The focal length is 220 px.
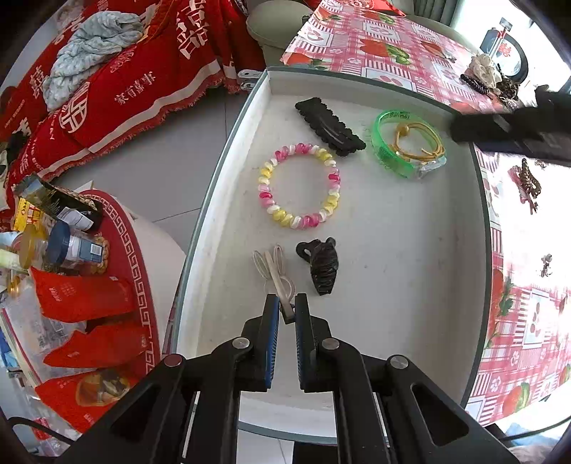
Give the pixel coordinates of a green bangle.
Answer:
(407, 145)

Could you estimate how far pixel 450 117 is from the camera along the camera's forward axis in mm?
156

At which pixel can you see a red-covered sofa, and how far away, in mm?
(143, 82), 570 mm

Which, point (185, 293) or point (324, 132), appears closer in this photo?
point (185, 293)

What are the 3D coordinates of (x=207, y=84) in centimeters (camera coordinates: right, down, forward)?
(-33.2, -65.8, 68.9)

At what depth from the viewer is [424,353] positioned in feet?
0.424

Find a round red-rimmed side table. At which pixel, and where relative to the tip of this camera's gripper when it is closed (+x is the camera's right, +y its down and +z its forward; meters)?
(118, 271), offset (-0.365, 0.025, 0.238)

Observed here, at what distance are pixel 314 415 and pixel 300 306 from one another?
9.5 centimetres

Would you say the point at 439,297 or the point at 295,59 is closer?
the point at 439,297

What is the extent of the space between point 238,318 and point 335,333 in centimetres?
6.8

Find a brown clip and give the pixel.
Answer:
[528, 180]

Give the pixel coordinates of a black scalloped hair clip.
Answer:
[330,127]

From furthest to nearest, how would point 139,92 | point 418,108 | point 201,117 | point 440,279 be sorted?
point 201,117 > point 139,92 > point 418,108 > point 440,279

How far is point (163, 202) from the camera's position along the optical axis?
781mm

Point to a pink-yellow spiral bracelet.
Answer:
(299, 186)

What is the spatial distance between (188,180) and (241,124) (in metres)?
0.746

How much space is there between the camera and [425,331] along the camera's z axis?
13.3 cm

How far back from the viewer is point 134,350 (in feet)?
0.958

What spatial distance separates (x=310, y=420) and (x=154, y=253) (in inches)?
17.91

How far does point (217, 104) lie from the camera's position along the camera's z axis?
85.8cm

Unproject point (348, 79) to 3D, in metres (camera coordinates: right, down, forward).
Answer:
(0.058, -0.158, 0.163)

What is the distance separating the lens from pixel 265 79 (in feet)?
0.554

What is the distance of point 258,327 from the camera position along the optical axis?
0.088m
